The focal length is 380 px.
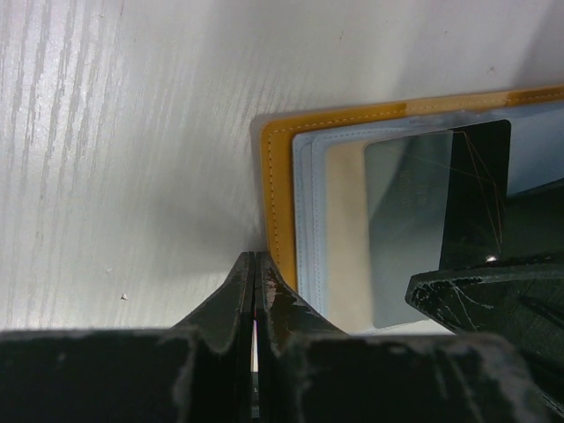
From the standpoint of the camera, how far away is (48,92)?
0.109 m

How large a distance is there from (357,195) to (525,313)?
6.4 cm

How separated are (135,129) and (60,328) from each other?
80mm

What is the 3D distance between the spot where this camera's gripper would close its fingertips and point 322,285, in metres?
0.030

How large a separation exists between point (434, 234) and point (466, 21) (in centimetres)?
8.0

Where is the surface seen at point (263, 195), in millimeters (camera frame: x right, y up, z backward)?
(-7, 6, -141)

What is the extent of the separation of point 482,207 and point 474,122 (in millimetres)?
34

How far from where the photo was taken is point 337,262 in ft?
0.511

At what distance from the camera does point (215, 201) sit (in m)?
0.137

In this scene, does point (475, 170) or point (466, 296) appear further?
point (475, 170)

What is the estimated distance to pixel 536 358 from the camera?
11.5 centimetres

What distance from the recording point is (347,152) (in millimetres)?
140

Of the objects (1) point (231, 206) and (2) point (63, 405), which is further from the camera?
(1) point (231, 206)

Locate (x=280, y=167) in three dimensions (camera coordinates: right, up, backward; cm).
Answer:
(-0.1, 1.6, -13.8)

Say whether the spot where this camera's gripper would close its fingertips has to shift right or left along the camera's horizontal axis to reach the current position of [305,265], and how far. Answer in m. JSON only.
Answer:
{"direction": "right", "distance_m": 0.020}

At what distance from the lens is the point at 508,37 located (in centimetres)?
14.9

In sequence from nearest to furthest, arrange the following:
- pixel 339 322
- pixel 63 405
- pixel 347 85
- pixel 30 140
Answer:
pixel 63 405
pixel 30 140
pixel 347 85
pixel 339 322

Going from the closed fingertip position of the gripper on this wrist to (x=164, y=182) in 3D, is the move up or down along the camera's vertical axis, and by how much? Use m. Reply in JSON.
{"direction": "up", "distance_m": 0.029}

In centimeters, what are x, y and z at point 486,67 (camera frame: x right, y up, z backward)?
(7.9, 5.6, -15.1)

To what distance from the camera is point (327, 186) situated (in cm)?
14.3

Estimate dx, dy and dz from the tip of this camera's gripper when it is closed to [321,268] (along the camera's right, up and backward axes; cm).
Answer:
(2.6, -0.4, -0.6)

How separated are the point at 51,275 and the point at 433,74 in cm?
15.7

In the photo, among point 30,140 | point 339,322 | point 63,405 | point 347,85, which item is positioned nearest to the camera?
point 63,405

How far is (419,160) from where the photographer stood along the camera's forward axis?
0.146 metres

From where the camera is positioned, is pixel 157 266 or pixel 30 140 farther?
pixel 157 266

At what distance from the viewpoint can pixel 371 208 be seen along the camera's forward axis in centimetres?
14.9

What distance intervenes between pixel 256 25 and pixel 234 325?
92mm
